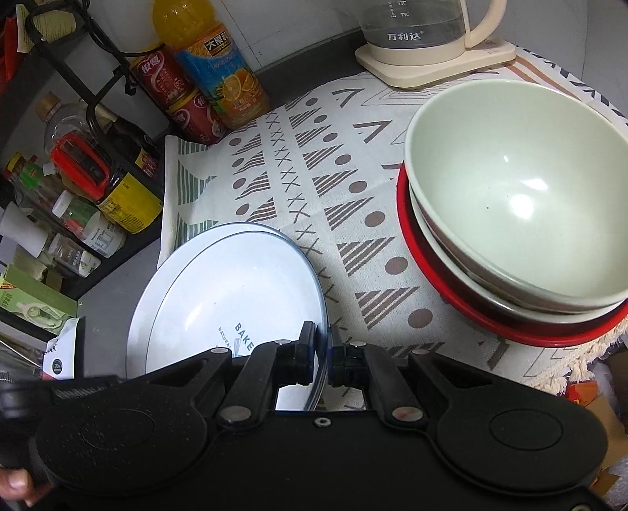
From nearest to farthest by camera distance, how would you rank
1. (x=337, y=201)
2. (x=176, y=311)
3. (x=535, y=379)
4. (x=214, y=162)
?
(x=535, y=379) → (x=176, y=311) → (x=337, y=201) → (x=214, y=162)

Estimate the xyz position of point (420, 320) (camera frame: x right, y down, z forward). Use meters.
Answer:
(0.069, 0.043, 0.195)

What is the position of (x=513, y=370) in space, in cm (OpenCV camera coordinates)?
(13.0, 7.5, 15.7)

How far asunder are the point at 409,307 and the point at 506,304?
0.10 metres

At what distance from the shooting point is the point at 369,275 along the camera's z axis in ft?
0.73

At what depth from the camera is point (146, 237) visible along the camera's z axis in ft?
1.15

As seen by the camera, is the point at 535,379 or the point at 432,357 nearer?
the point at 432,357

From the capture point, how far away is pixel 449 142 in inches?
6.07

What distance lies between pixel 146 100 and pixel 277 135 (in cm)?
23.2

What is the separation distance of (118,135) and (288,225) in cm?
25.7

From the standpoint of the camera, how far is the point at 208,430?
50 mm

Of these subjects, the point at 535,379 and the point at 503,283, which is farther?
the point at 535,379

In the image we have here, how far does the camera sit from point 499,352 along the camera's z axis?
16.5 cm

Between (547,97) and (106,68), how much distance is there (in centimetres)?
53.2

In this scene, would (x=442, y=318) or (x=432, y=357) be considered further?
(x=442, y=318)

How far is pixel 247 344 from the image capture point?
187mm

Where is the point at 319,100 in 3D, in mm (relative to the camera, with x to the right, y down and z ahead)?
(-4, -219, 361)

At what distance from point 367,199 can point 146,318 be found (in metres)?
0.22

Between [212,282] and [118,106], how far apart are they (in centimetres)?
36.1

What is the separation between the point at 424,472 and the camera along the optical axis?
39 millimetres

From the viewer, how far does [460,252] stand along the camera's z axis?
0.11 m

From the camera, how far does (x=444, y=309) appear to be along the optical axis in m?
0.19

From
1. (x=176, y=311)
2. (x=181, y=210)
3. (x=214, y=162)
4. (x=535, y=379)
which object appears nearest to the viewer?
(x=535, y=379)
